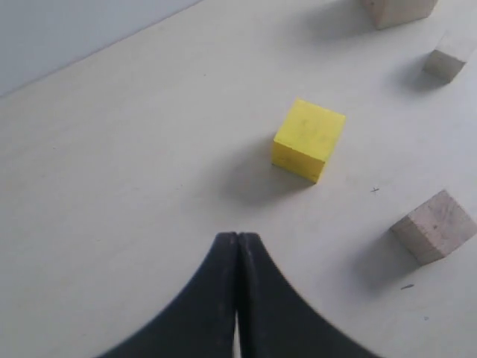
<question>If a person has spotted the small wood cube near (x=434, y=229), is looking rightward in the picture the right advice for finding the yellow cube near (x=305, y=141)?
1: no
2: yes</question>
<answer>1</answer>
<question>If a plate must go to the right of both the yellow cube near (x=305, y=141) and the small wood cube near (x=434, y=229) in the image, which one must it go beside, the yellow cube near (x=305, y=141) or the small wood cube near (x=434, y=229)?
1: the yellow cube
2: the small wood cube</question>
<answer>2</answer>
